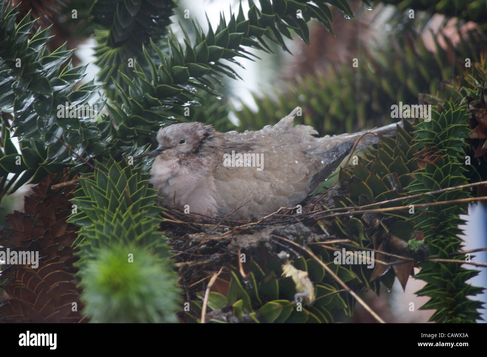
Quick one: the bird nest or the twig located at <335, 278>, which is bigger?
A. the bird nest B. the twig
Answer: A
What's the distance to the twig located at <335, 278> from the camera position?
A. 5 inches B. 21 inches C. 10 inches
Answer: B
